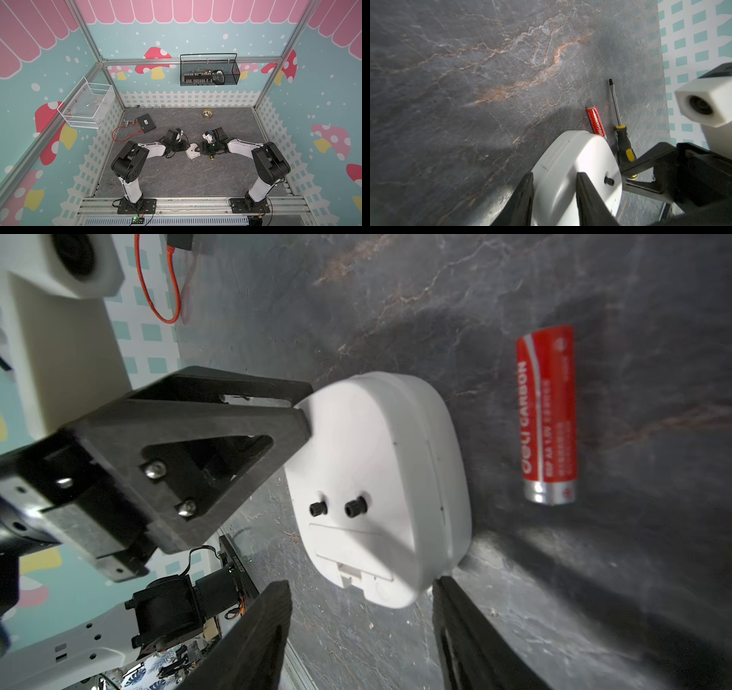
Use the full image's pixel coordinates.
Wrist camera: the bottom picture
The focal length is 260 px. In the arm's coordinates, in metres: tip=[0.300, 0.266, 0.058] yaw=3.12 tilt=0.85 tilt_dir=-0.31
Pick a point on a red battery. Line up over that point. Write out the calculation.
Red battery: at (549, 415)
Spot straight below the gripper: (388, 580)
Error right in the image ≈ 0.040 m
Error up in the image ≈ 0.065 m
Image right, in the arm's axes = (cos(yaw), sin(yaw)) = (cos(3.12), sin(3.12)) = (-1.000, 0.022)
Image up, in the arm's axes = (-sin(yaw), cos(yaw)) = (-0.022, -1.000)
Move = error right · image right + error up · image up = 0.040 · (-1.000, 0.022) + 0.065 · (-0.022, -1.000) = (-0.041, -0.064) m
Target = tip + move = (0.300, 0.266) + (-0.041, -0.064) = (0.259, 0.202) m
Distance to move = √((-0.041)² + (-0.064)²) = 0.076 m
Lined up before the move (within 0.02 m)? 0.076 ≥ 0.02, so no
